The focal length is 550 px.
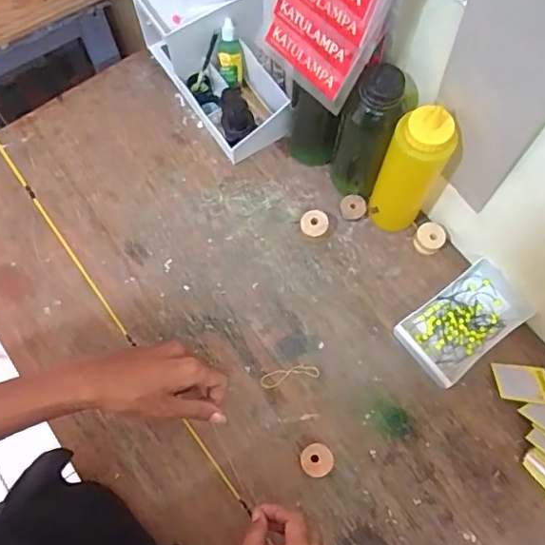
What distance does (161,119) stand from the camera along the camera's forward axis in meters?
0.72

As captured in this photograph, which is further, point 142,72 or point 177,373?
point 142,72

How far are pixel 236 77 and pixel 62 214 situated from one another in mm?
282

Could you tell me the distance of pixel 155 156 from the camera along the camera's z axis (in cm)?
70.4

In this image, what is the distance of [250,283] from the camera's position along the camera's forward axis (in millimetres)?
651

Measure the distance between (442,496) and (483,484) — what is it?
0.04 m

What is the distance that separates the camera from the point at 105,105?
74.0 cm

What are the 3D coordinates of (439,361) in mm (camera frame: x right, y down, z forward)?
(188, 100, 625)

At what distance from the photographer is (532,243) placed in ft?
1.83

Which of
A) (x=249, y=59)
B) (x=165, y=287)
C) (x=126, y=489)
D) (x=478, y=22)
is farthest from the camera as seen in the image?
(x=249, y=59)

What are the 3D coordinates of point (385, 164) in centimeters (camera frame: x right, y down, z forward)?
(12.1, -11.6, 59.4)

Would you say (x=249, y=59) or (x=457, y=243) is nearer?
(x=457, y=243)

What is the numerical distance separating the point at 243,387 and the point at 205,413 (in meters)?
0.09

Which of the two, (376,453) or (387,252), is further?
(387,252)

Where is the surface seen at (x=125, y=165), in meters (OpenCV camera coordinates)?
(-0.187, -0.135, 0.701)

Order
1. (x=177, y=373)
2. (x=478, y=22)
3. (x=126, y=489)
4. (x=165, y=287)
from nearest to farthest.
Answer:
(x=478, y=22) < (x=177, y=373) < (x=126, y=489) < (x=165, y=287)

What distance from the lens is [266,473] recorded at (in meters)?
0.58

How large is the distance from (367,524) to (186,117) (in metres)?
0.54

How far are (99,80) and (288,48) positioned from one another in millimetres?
322

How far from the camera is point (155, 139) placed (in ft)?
2.33

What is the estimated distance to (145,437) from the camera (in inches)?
23.60

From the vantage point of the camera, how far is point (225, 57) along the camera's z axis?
2.308ft

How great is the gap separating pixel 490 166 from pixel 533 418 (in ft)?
0.85
